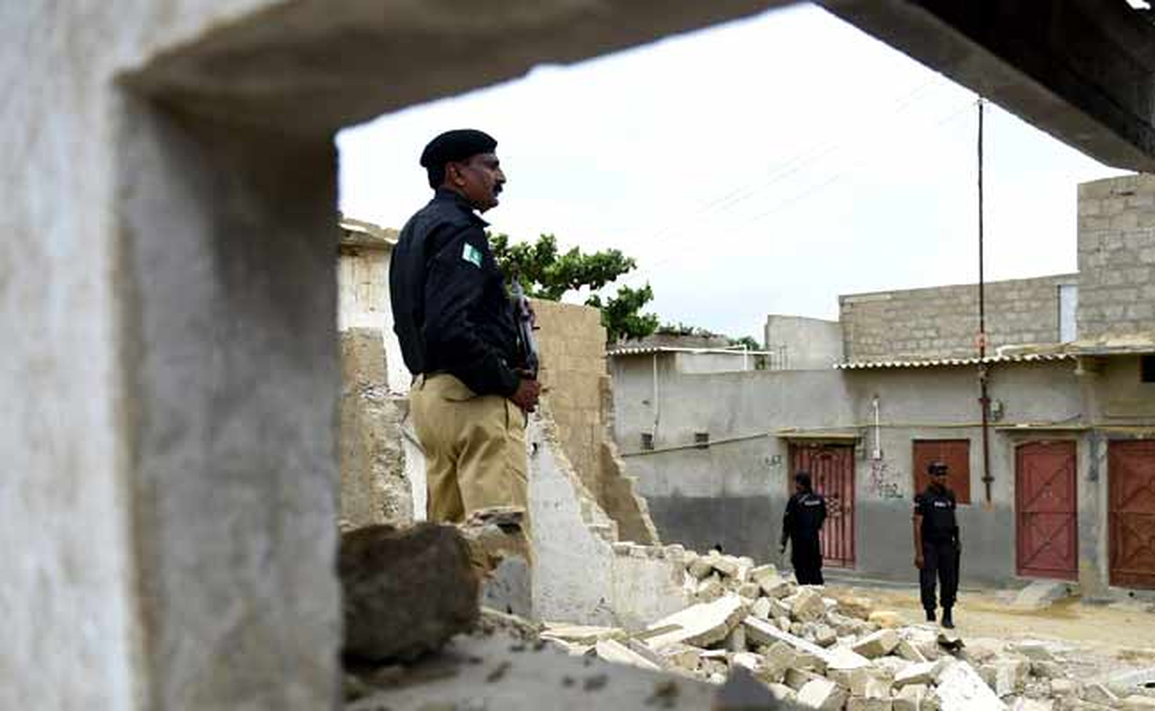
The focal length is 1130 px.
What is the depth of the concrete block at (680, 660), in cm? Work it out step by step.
Edge pixels: (659, 651), (701, 662)
Physical span ≈ 20.3 cm
Apparent span = √((701 − 659)² + (662 − 651)²) = 43 px
Depth = focal length × physical span ÷ apparent span = 1130 × 20.3 ÷ 43 = 533.5 cm
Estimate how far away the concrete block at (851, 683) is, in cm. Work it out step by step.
Edge pixels: (828, 675), (868, 676)
Physical span ≈ 20.4 cm
Apparent span = √((868 − 828)² + (676 − 675)²) = 40 px
Depth = focal length × physical span ÷ apparent span = 1130 × 20.4 ÷ 40 = 576.3 cm
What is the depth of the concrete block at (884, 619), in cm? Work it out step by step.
Edge pixels: (868, 619), (903, 619)
Physical span ≈ 26.3 cm
Apparent span = 903 − 868 = 35 px
Depth = focal length × physical span ÷ apparent span = 1130 × 26.3 ÷ 35 = 849.1 cm
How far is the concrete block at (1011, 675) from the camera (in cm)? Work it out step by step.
Edge pixels: (1008, 658), (1008, 696)
Physical span ≈ 24.1 cm
Apparent span = 696 − 658 = 38 px
Depth = focal length × physical span ÷ apparent span = 1130 × 24.1 ÷ 38 = 716.7 cm
